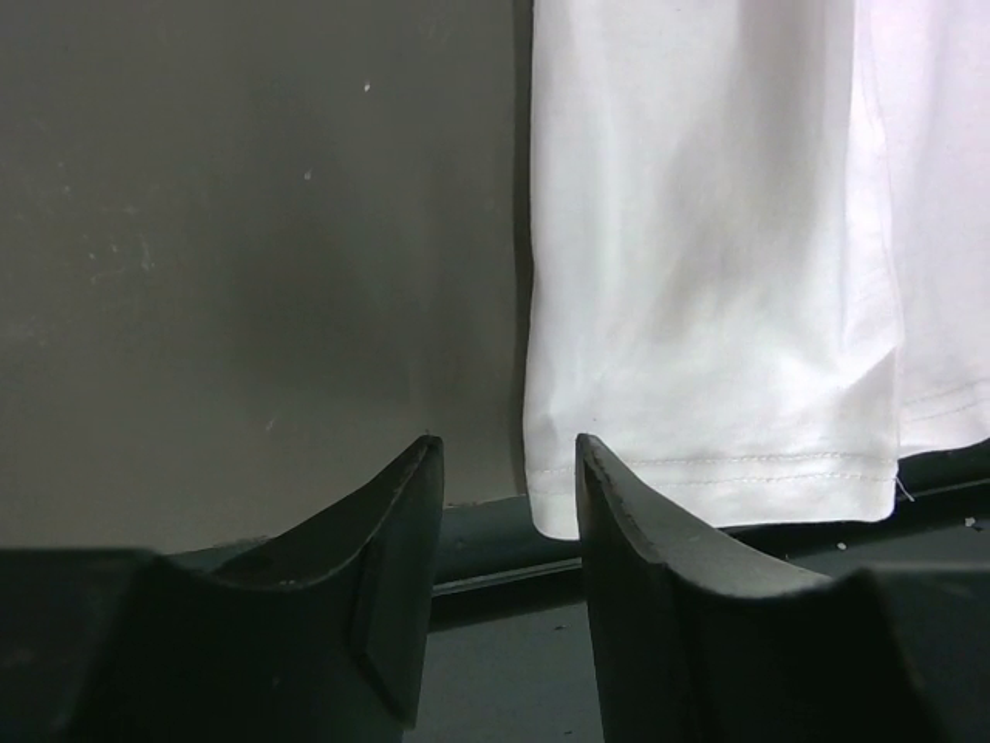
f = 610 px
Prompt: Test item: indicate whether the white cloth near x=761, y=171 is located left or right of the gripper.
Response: right

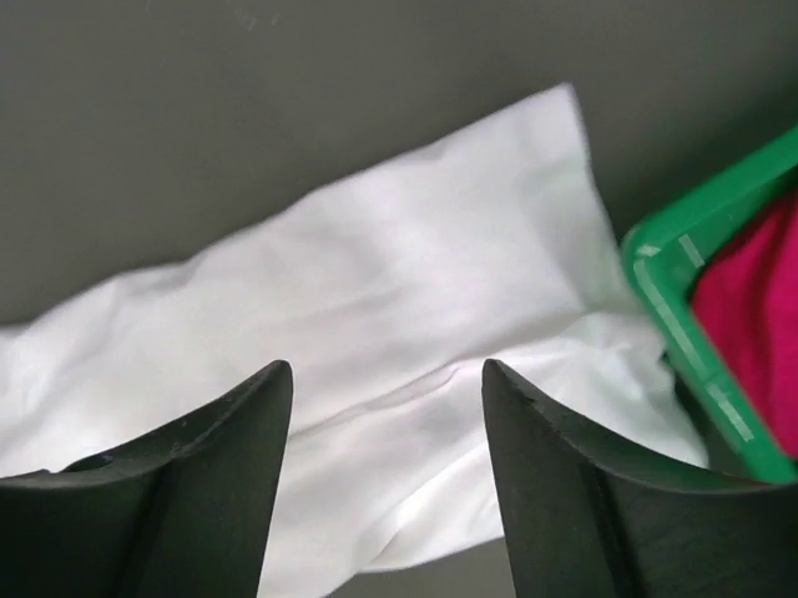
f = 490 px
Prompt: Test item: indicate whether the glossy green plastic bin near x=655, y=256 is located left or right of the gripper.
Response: right

